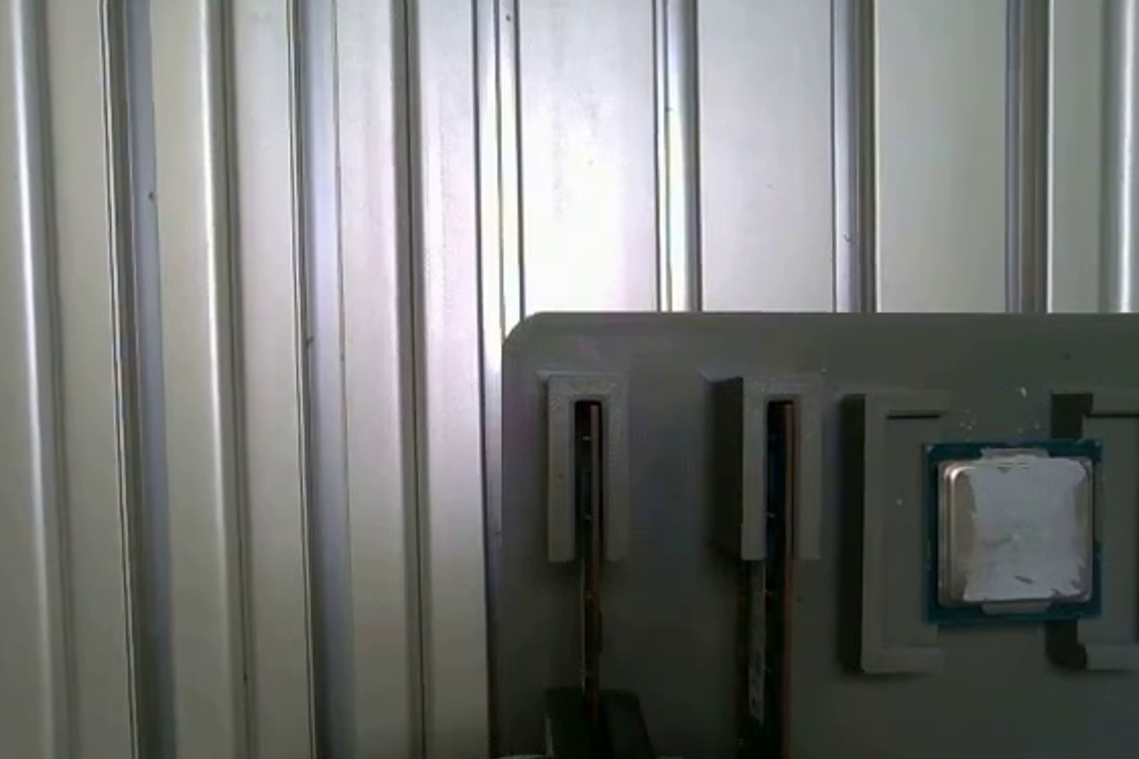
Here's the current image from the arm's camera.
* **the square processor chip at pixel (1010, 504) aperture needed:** 3cm
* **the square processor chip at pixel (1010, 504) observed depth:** 16cm
